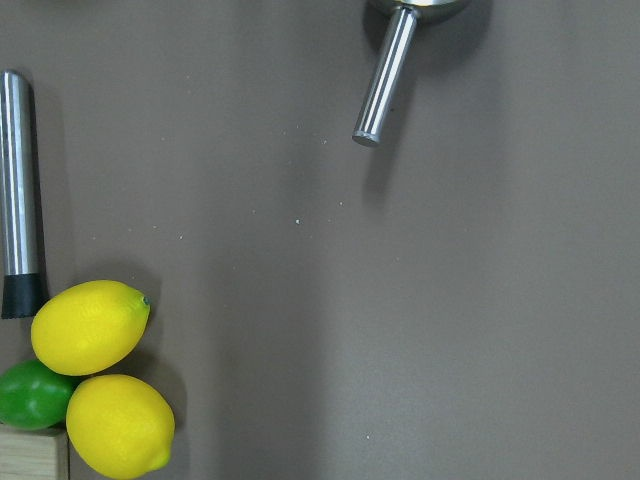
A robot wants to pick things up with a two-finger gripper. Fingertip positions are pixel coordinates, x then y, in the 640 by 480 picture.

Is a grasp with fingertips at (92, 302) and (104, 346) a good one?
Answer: No

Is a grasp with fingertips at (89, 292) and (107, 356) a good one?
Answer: No

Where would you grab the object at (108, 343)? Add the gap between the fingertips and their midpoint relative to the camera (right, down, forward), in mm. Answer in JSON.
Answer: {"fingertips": [[85, 269], [116, 380]], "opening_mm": 89, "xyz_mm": [-171, 66, 358]}

